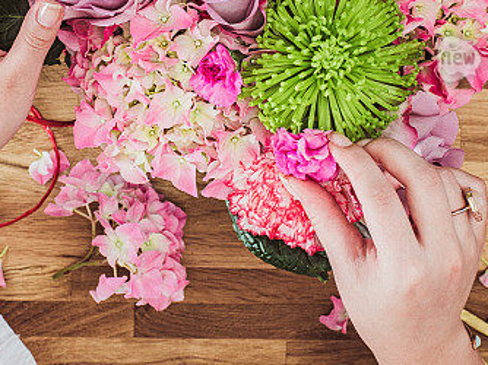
Please compute the straight-line distance between the pink carnation at column 279, row 205 and the flower arrangement at column 253, row 37.
1: 0.104 meters 2: 0.152 meters
1
camera to the flower arrangement at column 253, row 37 distance pls
1: 1.056 meters 2: 0.515 meters
2
What's the z-distance of the pink carnation at column 279, row 205 from the camera?
1: 0.358 meters 2: 0.545 meters 3: 0.235 meters
2
depth of the spot at pixel column 227, row 337
1: 0.192 meters 2: 0.738 meters 3: 1.444 meters 4: 0.377 meters
2
Compare the spot at pixel column 70, row 184 with the spot at pixel column 129, row 137: which one is closer to the camera?
1: the spot at pixel column 129, row 137 2: the spot at pixel column 70, row 184
1
